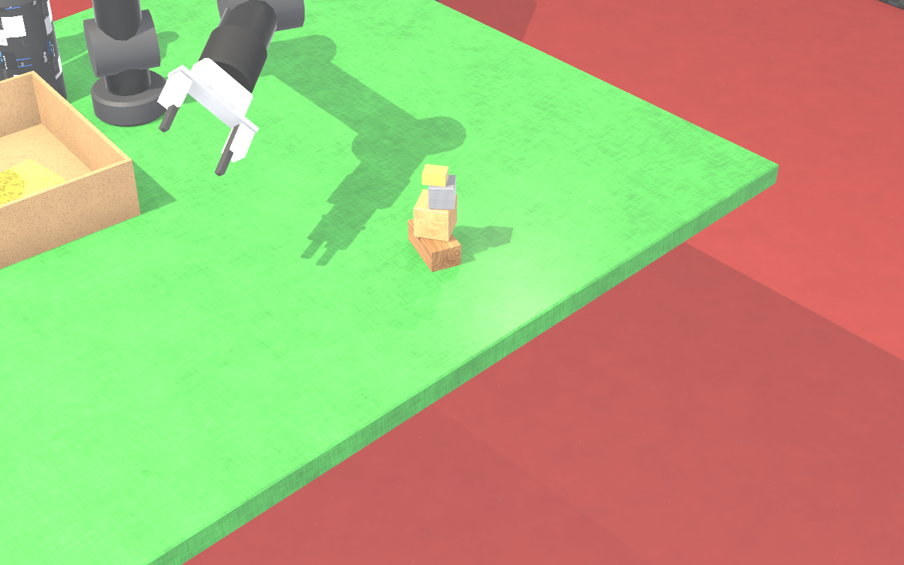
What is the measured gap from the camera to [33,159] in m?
1.698

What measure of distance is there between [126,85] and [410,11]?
1.536 feet

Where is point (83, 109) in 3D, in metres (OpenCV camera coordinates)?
(-0.478, -0.224, 1.799)

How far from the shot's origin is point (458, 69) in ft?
6.193

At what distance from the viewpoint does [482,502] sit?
92.04 inches

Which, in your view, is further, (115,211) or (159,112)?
(159,112)

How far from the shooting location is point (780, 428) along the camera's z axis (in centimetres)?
248.3

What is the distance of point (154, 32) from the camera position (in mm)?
1721

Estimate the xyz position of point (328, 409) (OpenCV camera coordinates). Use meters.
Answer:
(-0.120, 0.124, 1.350)

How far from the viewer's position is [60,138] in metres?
1.727

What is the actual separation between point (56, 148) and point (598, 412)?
1.168m

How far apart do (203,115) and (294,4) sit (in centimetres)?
34.9

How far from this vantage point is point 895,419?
250.2 cm

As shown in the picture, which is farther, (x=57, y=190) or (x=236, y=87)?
(x=57, y=190)

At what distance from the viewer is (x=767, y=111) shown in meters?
3.361

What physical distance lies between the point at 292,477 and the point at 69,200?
46.2 cm
